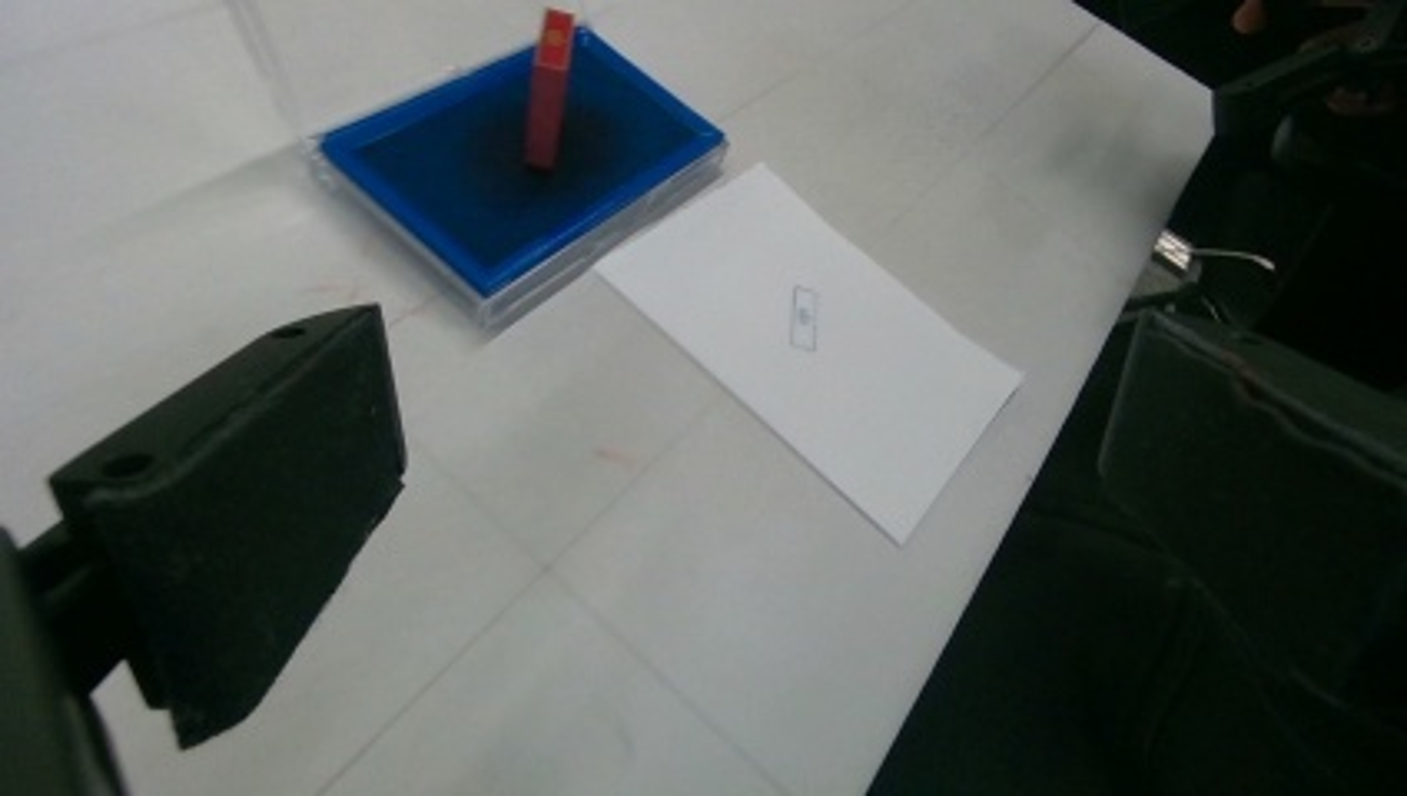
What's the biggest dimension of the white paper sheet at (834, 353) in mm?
146
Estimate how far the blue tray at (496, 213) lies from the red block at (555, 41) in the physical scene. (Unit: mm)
60
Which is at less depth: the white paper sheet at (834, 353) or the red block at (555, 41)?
red block
